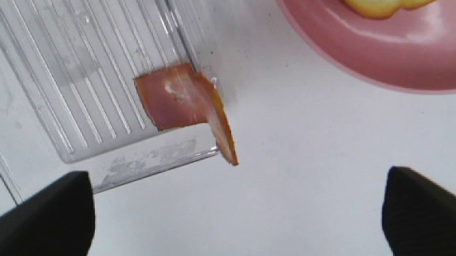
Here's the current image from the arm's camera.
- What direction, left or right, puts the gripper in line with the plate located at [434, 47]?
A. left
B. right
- B
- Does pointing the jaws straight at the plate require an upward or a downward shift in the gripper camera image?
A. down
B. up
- B
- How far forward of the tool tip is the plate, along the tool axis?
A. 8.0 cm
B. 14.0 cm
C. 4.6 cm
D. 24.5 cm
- B
